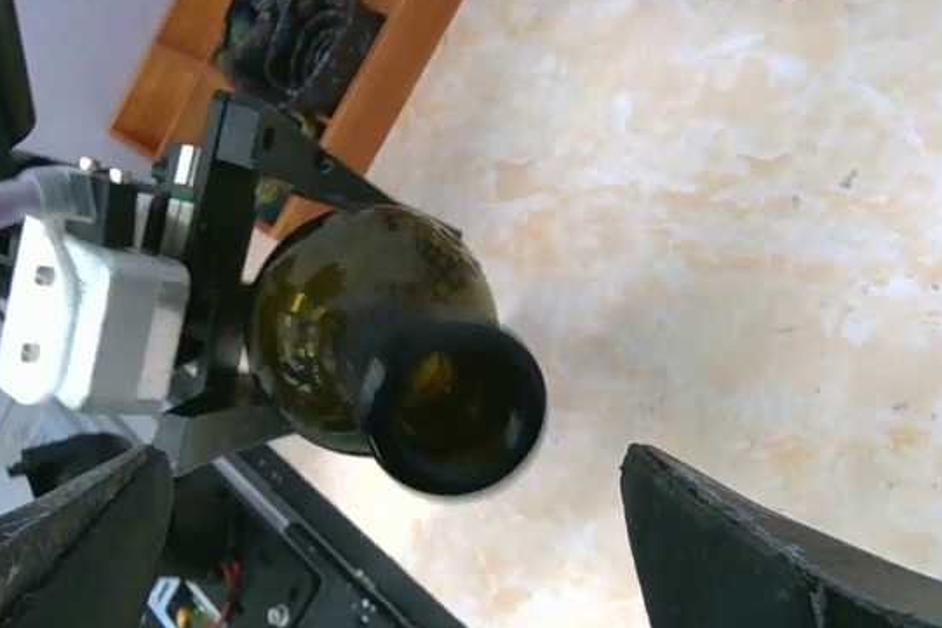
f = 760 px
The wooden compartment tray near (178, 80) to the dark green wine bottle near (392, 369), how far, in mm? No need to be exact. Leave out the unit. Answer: 592
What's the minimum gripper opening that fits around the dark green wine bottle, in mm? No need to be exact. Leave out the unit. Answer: 66
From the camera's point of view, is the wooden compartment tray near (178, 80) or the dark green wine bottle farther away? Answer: wooden compartment tray
